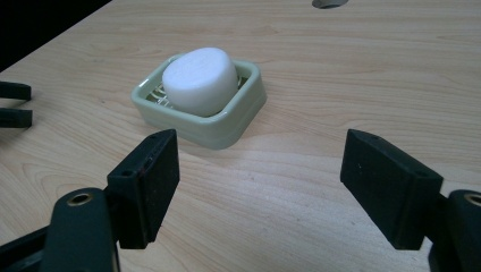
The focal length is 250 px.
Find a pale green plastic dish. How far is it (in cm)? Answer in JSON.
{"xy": [214, 132], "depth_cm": 20.1}
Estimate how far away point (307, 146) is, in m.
0.197
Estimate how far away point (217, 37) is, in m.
0.354
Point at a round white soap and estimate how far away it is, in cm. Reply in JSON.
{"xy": [199, 77], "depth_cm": 20.4}
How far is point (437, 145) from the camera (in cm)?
17.3
